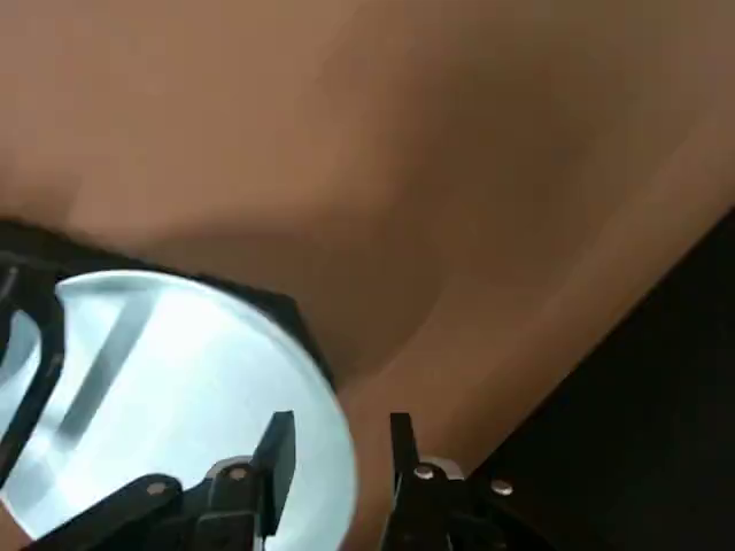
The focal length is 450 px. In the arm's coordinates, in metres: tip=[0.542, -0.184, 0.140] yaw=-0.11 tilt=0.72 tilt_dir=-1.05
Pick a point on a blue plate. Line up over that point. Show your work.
Blue plate: pixel (172, 390)
Spot straight below the gripper: (242, 239)
Error right in the image ≈ -0.059 m
Error up in the image ≈ -0.057 m
Image right, in the arm's axes = (cos(yaw), sin(yaw)) = (cos(-0.11), sin(-0.11)) = (0.994, -0.110)
Image up, in the arm's axes = (-sin(yaw), cos(yaw)) = (0.110, 0.994)
Move = error right × image right + error up × image up = -0.059 × (0.994, -0.110) + (-0.057) × (0.110, 0.994) = (-0.065, -0.050) m
Goal = tip + move = (0.542, -0.184) + (-0.065, -0.050) = (0.477, -0.234) m
Length of the move = √((-0.065)² + (-0.050)²) = 0.082 m
Lined up already (within 0.02 m)? 0.082 ≥ 0.02, so no
